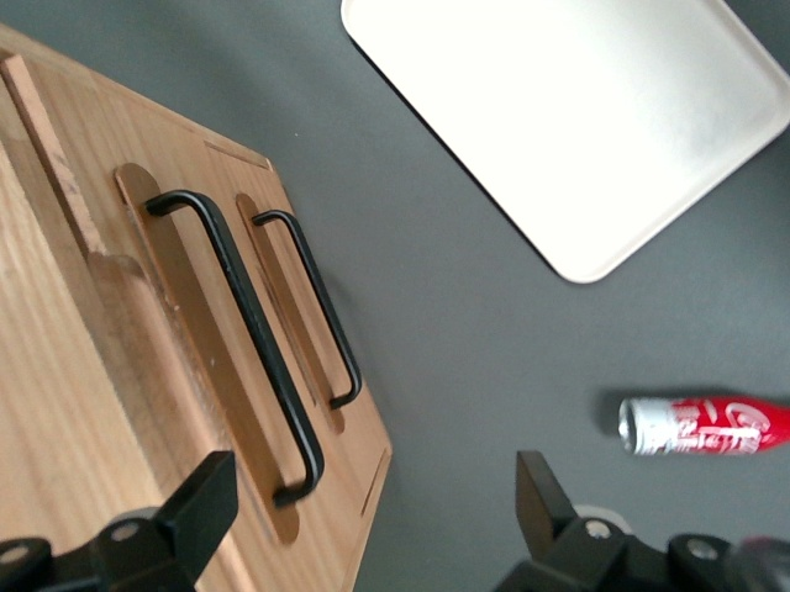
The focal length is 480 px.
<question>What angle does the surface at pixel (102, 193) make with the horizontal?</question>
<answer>90 degrees</answer>
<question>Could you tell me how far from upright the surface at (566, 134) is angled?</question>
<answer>89 degrees</answer>
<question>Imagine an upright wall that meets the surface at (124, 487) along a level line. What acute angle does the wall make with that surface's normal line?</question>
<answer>6 degrees</answer>
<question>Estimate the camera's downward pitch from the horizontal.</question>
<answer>80 degrees</answer>
